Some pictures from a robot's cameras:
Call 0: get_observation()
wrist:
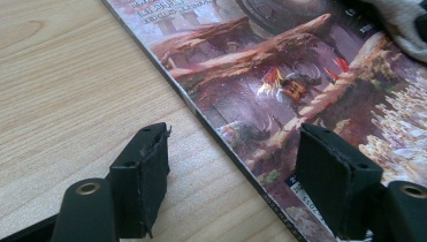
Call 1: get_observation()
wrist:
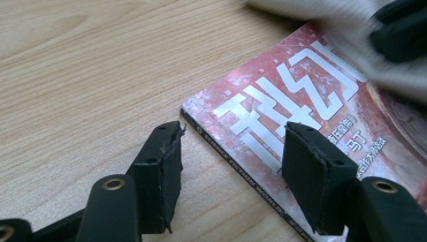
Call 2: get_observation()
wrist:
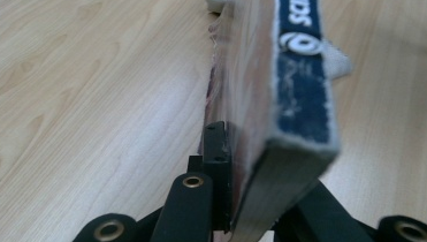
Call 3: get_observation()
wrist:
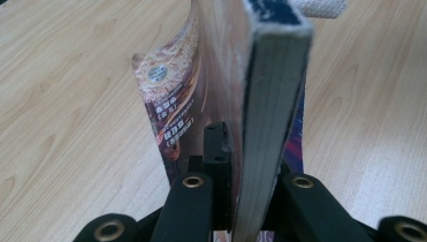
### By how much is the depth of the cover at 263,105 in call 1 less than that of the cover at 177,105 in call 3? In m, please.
0.040

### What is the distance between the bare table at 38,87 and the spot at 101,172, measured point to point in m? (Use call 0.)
0.058

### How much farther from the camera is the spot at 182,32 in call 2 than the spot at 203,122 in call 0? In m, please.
0.191

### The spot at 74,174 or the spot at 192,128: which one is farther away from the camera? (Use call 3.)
spot at 74,174

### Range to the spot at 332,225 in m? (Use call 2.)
0.057

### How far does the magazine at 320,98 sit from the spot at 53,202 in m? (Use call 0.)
0.131

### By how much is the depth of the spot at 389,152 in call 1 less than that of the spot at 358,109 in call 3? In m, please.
0.121

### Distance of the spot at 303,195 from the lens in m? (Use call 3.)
0.069

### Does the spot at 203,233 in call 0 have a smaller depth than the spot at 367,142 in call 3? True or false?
true

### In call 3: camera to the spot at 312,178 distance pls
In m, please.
0.077

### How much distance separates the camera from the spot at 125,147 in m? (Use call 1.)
0.110

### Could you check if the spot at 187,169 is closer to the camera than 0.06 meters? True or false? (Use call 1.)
false

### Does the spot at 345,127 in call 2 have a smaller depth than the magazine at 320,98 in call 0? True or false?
false

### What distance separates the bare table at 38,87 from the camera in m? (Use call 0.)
0.121

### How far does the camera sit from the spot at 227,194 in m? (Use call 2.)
0.080

